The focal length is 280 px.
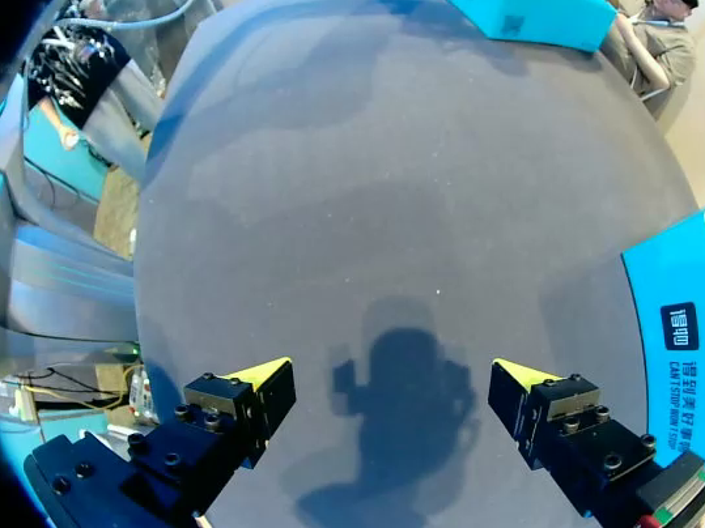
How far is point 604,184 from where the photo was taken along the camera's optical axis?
0.234 m

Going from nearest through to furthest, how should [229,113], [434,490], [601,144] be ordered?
[434,490] < [601,144] < [229,113]

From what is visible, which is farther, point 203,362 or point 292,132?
point 292,132

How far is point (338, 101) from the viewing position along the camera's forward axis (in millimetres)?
318

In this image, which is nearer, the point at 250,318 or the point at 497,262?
the point at 497,262

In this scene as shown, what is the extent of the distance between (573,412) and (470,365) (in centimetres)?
18.2

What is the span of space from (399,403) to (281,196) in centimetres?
24.8

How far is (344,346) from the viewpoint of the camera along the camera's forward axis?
25.2 cm

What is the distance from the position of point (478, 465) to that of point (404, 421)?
0.316 ft

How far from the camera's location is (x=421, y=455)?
0.708 ft

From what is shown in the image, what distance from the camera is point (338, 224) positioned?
0.279 meters

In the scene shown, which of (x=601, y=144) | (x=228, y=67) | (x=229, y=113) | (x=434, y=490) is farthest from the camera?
(x=228, y=67)

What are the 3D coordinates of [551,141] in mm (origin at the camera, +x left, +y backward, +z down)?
(-248, -259, -161)

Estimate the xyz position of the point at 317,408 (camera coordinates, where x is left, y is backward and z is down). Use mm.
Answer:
(39, -243, 141)

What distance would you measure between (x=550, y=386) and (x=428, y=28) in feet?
1.758

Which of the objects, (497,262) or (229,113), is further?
(229,113)

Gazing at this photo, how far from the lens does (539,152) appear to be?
25.9 centimetres

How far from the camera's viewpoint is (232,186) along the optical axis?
315 mm

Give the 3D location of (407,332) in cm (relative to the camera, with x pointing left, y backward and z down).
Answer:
(-5.0, -24.5, 6.4)

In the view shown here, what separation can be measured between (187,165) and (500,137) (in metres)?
0.431

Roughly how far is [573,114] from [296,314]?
0.462m

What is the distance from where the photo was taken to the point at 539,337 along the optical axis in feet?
0.719

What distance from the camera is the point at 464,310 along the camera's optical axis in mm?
240
